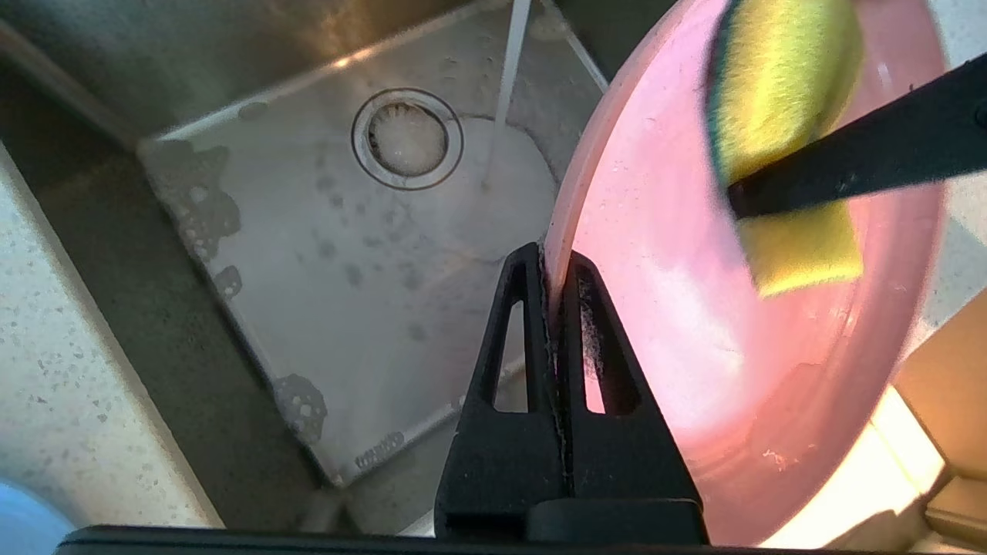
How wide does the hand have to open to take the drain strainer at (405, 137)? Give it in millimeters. 117 mm
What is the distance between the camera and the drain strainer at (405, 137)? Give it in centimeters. 53.6 cm
